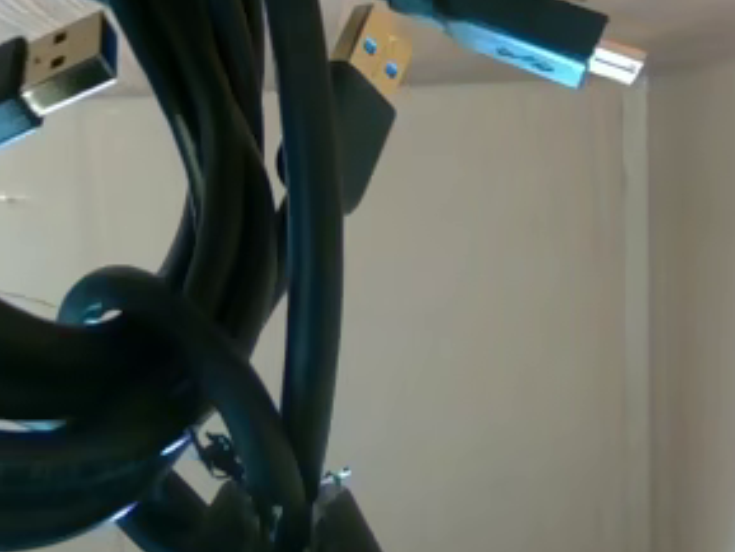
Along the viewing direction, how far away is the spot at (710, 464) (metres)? Close to 0.933 metres.
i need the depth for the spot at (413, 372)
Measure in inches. I'd estimate 39.2 inches.
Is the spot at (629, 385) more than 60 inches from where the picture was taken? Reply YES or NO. NO
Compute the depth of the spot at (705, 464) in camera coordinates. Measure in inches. The spot at (705, 464) sits about 37.2 inches away.
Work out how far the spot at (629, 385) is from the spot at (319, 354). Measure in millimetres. Just about 989 millimetres.
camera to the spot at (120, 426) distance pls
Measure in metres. Approximately 0.097 metres.
